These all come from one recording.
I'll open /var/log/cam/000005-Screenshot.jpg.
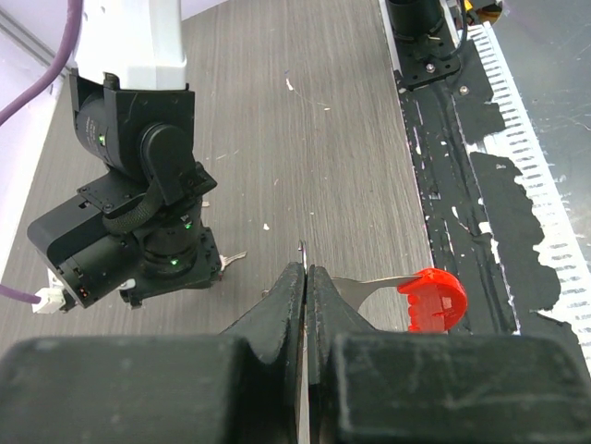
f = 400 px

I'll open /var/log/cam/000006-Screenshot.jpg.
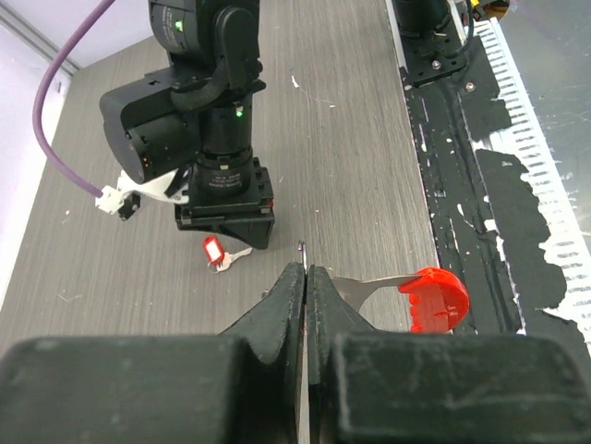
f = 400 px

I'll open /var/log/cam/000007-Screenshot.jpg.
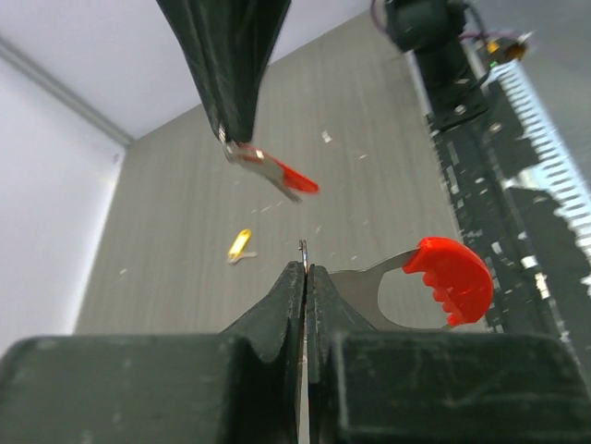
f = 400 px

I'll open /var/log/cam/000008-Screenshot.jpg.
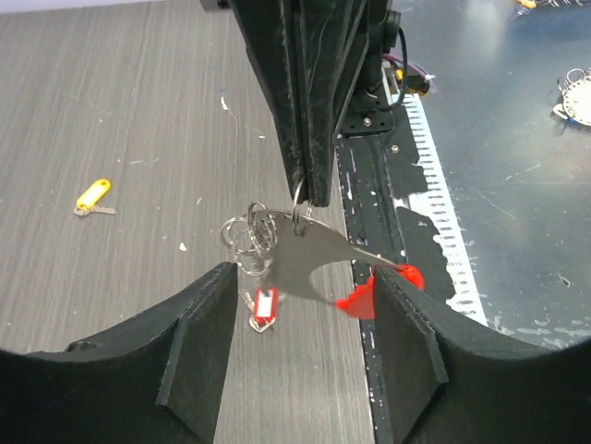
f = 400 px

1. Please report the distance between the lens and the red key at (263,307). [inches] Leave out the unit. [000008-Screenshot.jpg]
16.6
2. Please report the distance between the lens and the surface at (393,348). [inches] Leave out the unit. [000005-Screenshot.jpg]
1.3
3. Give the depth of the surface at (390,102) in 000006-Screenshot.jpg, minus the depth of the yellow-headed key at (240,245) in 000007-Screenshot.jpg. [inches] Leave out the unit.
-4.3
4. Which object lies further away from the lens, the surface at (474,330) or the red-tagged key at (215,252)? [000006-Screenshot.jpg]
red-tagged key at (215,252)
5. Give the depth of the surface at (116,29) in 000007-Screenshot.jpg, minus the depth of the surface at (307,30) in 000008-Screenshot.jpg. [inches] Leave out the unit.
27.1
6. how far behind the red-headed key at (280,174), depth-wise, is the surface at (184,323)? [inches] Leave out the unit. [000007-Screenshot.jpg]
16.9
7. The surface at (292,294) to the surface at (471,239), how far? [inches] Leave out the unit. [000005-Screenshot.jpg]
13.2
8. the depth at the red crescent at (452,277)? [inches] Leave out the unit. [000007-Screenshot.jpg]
6.5
